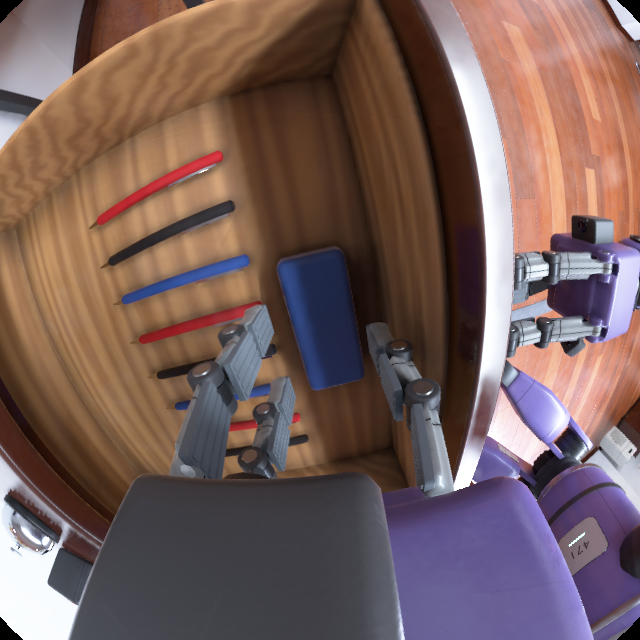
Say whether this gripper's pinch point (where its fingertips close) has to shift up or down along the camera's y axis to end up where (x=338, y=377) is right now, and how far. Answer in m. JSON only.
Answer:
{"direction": "down", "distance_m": 0.021}

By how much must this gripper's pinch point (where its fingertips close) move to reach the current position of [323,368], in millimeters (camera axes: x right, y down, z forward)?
(0, 12, 51)

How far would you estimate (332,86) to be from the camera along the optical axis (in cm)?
14.8

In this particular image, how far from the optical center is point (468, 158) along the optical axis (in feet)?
0.217

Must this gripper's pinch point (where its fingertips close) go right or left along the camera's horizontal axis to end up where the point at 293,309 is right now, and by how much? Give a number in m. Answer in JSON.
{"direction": "left", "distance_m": 0.021}

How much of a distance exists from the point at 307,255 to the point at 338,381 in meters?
0.103

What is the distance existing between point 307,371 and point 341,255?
93 millimetres

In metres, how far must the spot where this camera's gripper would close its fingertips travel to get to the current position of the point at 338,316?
0.047

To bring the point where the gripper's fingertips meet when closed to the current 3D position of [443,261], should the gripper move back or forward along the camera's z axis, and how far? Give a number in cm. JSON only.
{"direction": "back", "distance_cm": 4.9}

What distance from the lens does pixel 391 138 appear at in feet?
0.339

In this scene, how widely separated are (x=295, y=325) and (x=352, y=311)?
42 mm

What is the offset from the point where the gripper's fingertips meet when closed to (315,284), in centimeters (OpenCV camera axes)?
(-0.6, -5.0, 2.5)

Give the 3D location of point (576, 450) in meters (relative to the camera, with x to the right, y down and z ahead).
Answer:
(0.662, 0.337, 0.384)

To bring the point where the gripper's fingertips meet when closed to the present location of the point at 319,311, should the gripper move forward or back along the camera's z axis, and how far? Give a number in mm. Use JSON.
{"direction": "forward", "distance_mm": 33}

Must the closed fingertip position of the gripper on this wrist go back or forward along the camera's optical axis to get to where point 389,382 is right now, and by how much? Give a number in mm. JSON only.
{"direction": "back", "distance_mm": 41}

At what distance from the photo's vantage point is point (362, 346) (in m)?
0.236

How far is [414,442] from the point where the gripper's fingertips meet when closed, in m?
0.077

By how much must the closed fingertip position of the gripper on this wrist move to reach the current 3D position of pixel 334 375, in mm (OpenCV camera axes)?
(9, 19, 55)

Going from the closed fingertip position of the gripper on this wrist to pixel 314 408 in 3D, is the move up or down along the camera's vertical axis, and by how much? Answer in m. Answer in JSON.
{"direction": "down", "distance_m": 0.065}

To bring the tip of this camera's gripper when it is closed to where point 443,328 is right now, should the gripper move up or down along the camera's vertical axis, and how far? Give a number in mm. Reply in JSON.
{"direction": "up", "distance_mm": 22}
